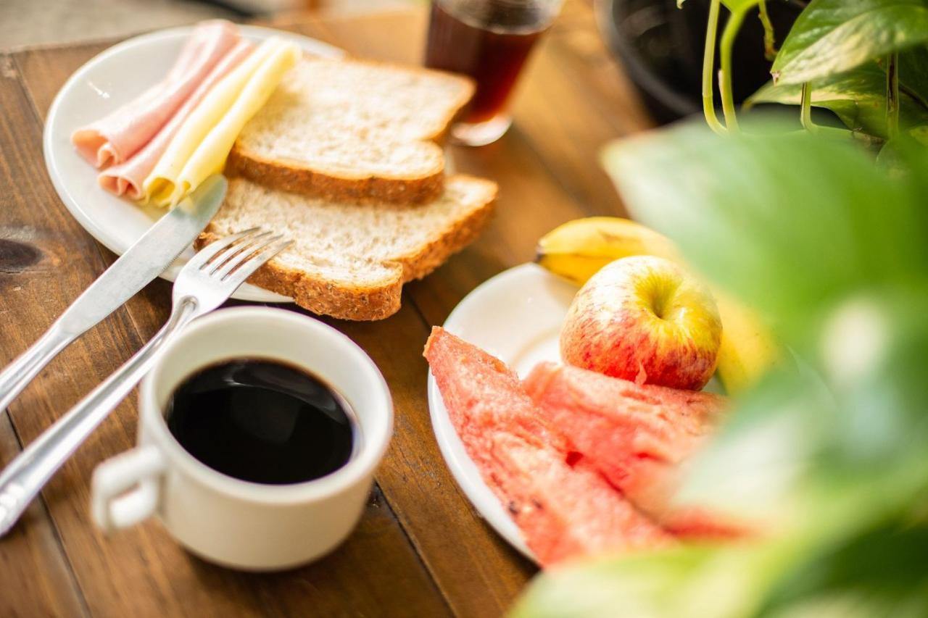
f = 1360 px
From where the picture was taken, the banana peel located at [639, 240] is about 59.7 cm away.
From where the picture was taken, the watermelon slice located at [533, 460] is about 49.2 cm away.
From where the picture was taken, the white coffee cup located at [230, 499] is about 42.6 cm away.
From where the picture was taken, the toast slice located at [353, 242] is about 58.2 cm away.
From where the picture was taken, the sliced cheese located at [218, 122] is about 59.3 cm away.
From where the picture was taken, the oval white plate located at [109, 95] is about 61.1 cm away.
